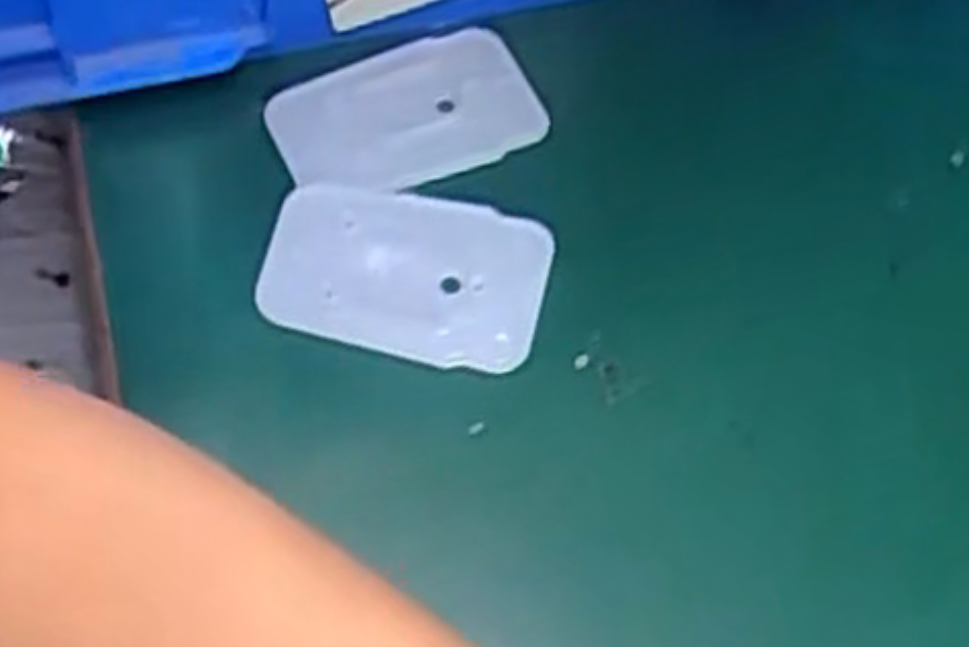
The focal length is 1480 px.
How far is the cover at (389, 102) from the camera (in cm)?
39.5
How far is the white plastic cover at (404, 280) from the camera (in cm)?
37.2
